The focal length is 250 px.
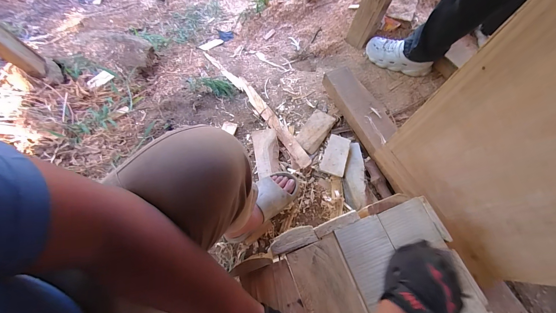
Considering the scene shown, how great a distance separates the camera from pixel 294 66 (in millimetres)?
1233

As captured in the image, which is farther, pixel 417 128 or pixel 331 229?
pixel 417 128

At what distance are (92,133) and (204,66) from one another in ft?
1.88

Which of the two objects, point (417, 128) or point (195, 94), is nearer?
point (417, 128)

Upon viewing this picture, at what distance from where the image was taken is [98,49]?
1.11 meters

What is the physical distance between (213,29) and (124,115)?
857mm

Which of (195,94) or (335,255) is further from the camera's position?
(195,94)

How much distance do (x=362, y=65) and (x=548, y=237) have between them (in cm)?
88.0

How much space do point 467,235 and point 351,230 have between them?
1.397ft

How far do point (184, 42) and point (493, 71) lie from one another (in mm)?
1404

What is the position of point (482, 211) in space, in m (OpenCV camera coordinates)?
(0.484, 0.130, 0.583)

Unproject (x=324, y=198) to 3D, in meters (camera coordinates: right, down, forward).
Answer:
(0.162, 0.145, 0.855)

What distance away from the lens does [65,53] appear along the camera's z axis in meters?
1.09

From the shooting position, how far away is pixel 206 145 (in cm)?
33.9

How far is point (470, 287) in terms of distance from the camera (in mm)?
414

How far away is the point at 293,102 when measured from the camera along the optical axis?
3.421ft

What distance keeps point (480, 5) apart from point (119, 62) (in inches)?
54.61

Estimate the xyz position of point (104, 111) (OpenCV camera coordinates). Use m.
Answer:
(-0.669, -0.175, 0.954)

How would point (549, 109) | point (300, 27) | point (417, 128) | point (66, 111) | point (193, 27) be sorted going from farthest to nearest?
point (193, 27)
point (300, 27)
point (66, 111)
point (417, 128)
point (549, 109)

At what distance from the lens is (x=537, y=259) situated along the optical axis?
0.51 m

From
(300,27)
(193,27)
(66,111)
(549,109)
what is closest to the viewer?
(549,109)

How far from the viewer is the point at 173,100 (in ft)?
3.44

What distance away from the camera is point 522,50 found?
1.237ft
